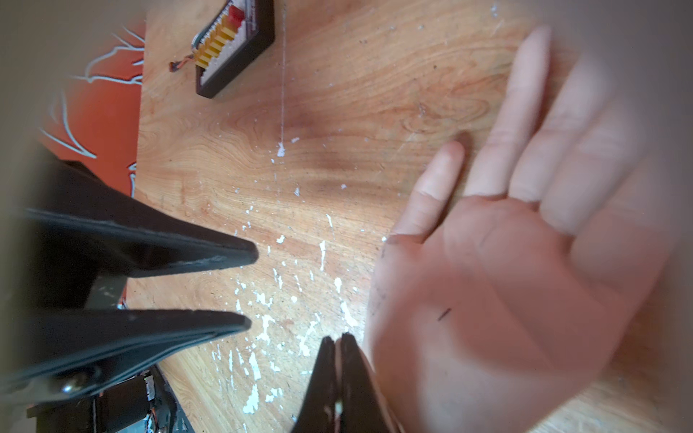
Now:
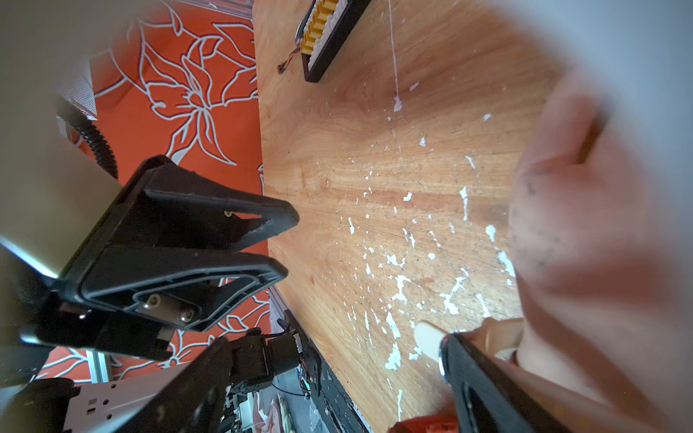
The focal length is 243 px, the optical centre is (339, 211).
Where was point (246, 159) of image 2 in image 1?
[112, 153]
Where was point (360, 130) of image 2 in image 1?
[246, 162]
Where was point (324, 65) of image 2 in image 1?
[218, 86]
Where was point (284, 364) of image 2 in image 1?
[124, 418]
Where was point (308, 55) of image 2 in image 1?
[202, 69]
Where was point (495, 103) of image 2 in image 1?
[349, 177]
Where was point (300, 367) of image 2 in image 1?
[148, 418]
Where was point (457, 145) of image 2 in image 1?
[321, 203]
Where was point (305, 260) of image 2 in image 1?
[173, 287]
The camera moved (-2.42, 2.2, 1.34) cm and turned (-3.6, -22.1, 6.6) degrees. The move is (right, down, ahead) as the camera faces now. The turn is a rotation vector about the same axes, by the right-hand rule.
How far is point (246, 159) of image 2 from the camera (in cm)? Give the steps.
Match in image 1: (112, 153)
Lens distortion: small
Without the rotation = (112, 153) rotated by (3.6, 22.1, -6.6) degrees = (240, 168)
Shift in y = 168 - 159 = 9 px, too small to triangulate
Depth by eye ≈ 71.6 cm
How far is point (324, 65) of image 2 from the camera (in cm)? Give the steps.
Match in image 1: (218, 86)
Lens distortion: small, but non-square pixels can throw off triangulation
Depth by eye ≈ 31.5 cm
